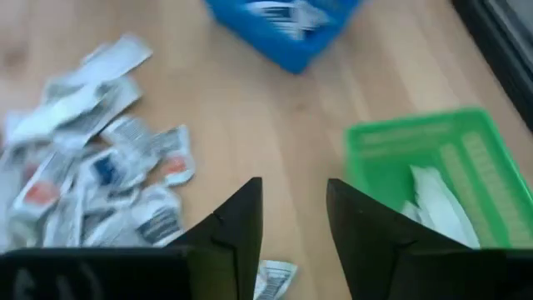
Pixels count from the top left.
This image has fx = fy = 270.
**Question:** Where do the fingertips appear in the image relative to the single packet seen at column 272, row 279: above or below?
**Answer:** above

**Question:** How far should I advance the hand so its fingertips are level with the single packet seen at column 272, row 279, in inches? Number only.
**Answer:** 2.7

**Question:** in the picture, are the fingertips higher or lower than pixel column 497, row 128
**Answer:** lower

